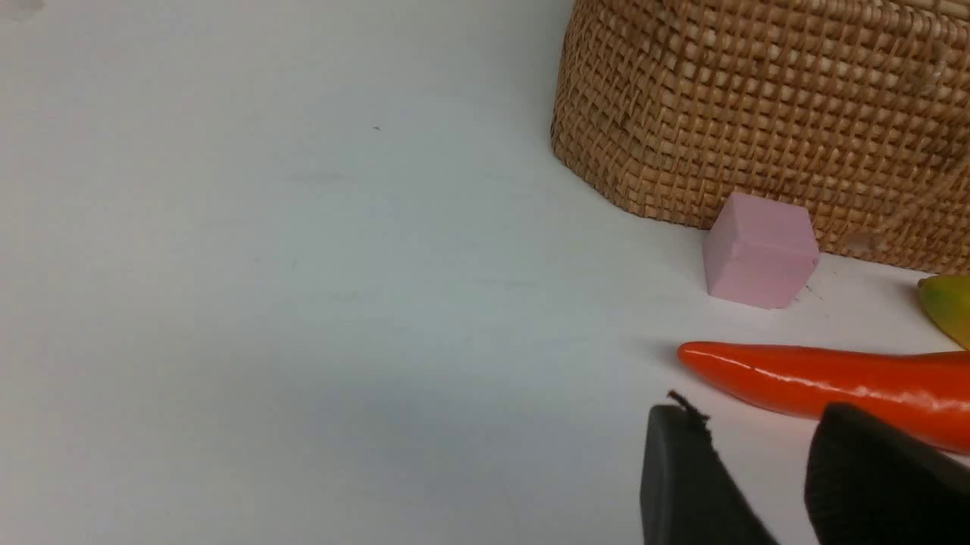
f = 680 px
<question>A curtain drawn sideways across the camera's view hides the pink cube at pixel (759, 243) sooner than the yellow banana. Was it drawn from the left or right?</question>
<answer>left</answer>
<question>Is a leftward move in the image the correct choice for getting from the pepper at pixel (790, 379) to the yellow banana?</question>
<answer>no</answer>
